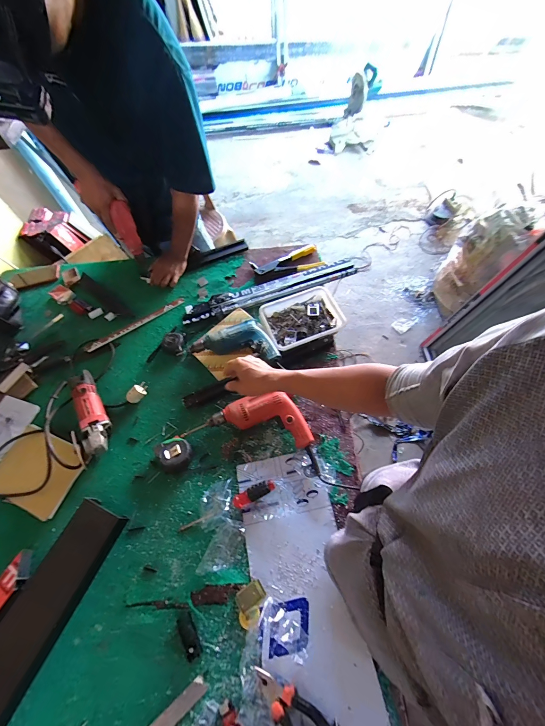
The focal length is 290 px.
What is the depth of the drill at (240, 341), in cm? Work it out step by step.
Endpoints: (192, 345), (280, 356)
Real size ≈ 25.9 cm
Size in pixels = √((280 − 192)² + (356 − 345)²) = 89 px
Distance = focal length × real size ÷ size in pixels = 290 × 25.9 ÷ 89 = 84.4 cm
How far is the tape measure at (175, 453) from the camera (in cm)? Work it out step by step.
Endpoints: (154, 454), (192, 454)
Real size ≈ 9.4 cm
Size in pixels = 192 − 154 = 38 px
Distance = focal length × real size ÷ size in pixels = 290 × 9.4 ÷ 38 = 71.7 cm
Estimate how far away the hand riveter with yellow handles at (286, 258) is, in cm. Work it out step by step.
Endpoints: (252, 269), (316, 250)
Real size ≈ 24.1 cm
Size in pixels = √((316 − 252)² + (269 − 250)²) = 67 px
Distance = focal length × real size ÷ size in pixels = 290 × 24.1 ÷ 67 = 104.3 cm
